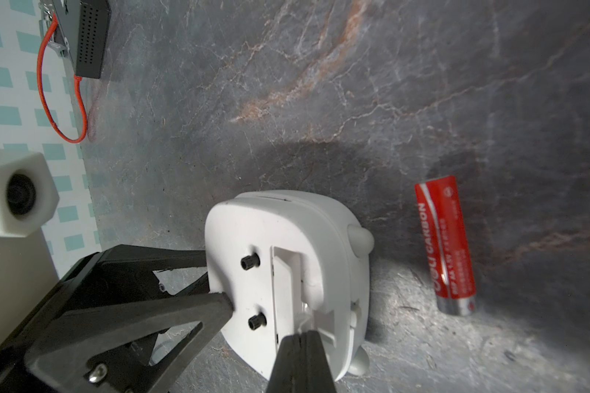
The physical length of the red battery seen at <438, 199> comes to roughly 0.047 m.
